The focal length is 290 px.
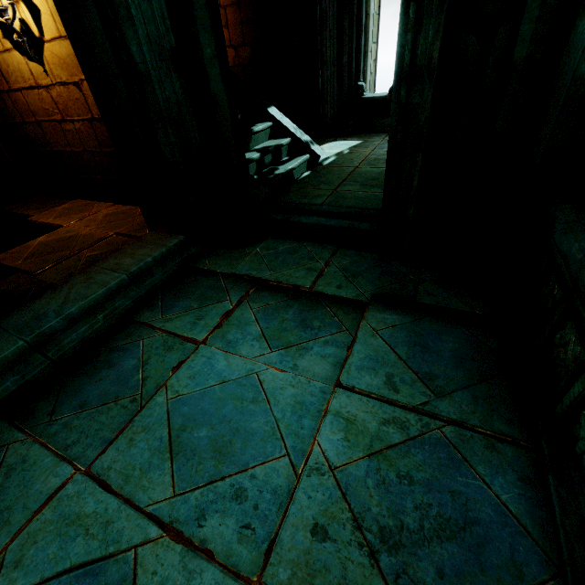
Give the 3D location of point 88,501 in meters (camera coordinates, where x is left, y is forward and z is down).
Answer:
(0.91, 1.30, 0.93)

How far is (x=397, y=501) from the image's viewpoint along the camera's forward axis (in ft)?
3.92

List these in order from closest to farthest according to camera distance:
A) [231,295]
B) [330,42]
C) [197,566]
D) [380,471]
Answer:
[197,566], [380,471], [231,295], [330,42]

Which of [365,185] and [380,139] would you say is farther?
[380,139]

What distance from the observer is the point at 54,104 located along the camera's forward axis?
12.5ft

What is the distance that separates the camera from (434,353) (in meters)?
1.77

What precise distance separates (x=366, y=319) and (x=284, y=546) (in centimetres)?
134

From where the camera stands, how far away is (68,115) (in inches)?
151

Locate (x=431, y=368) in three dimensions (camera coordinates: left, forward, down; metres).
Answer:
(-0.81, 1.69, 0.44)

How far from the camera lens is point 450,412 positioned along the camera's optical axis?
147 centimetres

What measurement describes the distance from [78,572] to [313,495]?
3.08ft

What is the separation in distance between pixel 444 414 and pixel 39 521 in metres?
1.90

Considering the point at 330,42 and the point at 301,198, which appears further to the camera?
the point at 330,42

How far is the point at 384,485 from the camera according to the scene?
124cm

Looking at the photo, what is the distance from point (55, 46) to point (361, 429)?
492cm

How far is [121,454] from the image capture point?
150cm

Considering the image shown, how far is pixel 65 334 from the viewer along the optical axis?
214 cm

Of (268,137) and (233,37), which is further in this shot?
(233,37)

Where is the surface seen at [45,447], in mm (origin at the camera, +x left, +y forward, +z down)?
(1308, 1548, 820)

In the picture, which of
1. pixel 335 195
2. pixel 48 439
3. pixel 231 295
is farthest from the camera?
pixel 335 195

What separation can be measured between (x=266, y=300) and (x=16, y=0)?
4274mm

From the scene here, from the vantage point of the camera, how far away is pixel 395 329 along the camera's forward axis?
6.43ft

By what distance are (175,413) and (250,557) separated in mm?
800
